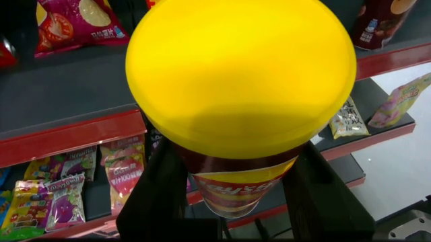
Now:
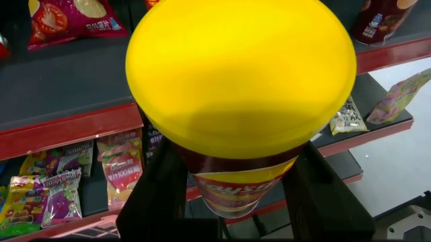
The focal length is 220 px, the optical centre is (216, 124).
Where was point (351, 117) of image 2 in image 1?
[353, 121]
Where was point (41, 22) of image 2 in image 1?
[48, 31]
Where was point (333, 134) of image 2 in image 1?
[335, 138]
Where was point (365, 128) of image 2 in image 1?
[367, 132]
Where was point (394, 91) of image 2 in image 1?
[396, 95]
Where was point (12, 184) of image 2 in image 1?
[17, 188]
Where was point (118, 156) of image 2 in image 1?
[121, 160]
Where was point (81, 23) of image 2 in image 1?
[87, 32]
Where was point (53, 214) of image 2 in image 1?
[57, 218]
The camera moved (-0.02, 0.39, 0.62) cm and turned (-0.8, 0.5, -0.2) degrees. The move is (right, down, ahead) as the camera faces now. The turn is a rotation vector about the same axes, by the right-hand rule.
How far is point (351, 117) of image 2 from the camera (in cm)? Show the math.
Match in image 1: (353, 121)
Lens distortion: small
Without the rotation = (353, 121) rotated by (0.8, -0.5, 0.2) degrees = (350, 118)
Shift in x = 350 − 351 = -1 px, too small to triangulate
Depth by eye ≈ 77.8 cm
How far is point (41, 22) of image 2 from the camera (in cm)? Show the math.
Match in image 1: (48, 31)
Lens distortion: small
Without the rotation = (48, 31) rotated by (0.8, -0.5, 0.2) degrees = (44, 26)
Shift in y = 26 − 22 = 4 px, too small to triangulate
Depth by eye ≈ 35.6 cm
